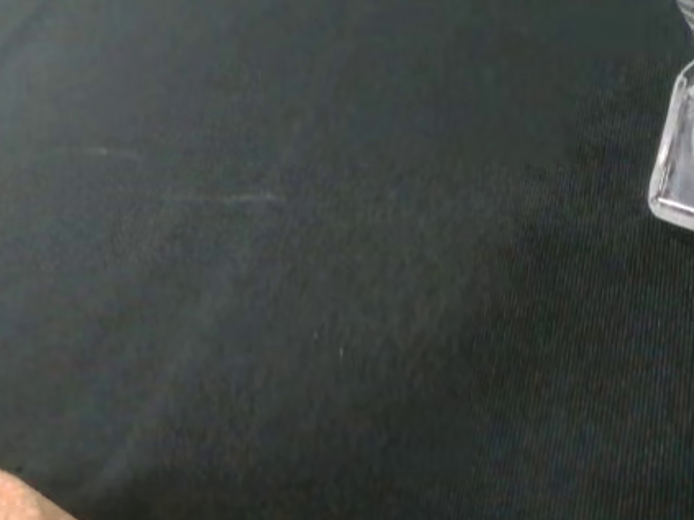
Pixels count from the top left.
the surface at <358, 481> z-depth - 166 millimetres
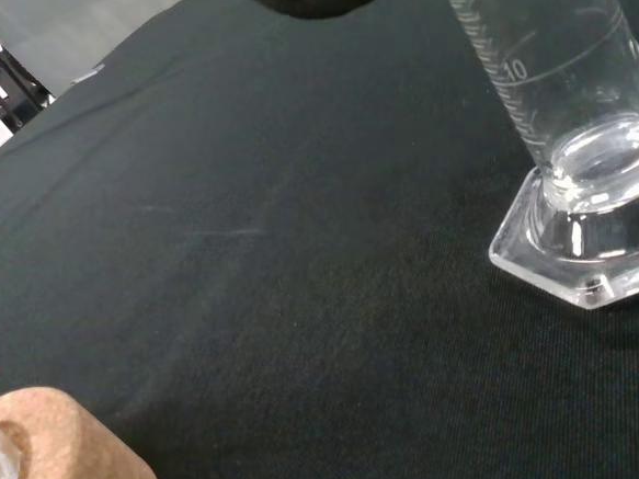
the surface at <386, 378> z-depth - 151 millimetres
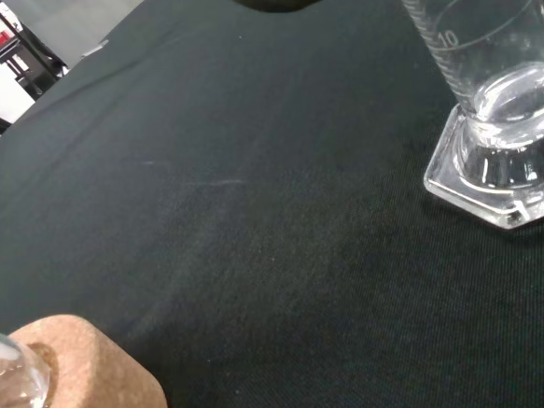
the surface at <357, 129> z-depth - 222 millimetres
